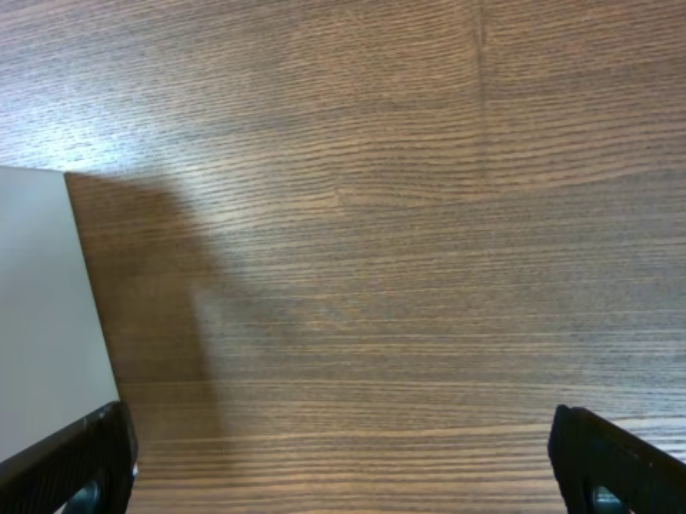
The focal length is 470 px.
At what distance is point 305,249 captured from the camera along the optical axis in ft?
0.81

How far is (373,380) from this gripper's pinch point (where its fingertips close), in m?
0.16

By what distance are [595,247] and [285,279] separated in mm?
158

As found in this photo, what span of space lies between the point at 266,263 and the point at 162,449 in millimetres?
132

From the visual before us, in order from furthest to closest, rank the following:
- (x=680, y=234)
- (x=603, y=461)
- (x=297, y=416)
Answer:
(x=297, y=416) → (x=680, y=234) → (x=603, y=461)

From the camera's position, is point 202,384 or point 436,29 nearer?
point 436,29

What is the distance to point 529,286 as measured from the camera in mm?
229

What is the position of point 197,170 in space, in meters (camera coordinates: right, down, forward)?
(-0.079, -0.047, 0.255)

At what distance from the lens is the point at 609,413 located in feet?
0.75

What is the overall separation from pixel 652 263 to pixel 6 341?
30.4 cm

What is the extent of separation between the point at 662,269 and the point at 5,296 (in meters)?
0.31

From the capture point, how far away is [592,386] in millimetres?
229

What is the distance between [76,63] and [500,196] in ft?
0.80

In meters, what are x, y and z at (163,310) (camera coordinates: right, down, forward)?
(-0.103, 0.031, 0.268)

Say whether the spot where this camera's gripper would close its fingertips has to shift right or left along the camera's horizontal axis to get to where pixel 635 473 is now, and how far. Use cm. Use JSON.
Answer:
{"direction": "right", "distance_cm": 4.2}

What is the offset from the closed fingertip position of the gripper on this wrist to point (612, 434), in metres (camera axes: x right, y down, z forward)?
(0.042, -0.005, -0.020)

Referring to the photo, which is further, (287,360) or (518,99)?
(287,360)

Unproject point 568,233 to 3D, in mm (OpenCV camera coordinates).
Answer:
(110, -12, 223)

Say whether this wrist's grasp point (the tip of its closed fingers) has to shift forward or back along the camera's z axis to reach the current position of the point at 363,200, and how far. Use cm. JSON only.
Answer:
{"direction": "forward", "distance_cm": 14.5}

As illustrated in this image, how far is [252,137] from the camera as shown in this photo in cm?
24.7

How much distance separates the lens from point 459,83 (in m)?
0.23

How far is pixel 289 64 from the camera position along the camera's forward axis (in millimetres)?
239

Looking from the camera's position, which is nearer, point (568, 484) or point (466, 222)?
point (568, 484)

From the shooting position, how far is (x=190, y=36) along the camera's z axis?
9.75 inches

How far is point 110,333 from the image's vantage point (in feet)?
0.91

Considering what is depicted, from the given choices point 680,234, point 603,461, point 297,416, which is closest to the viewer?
point 603,461
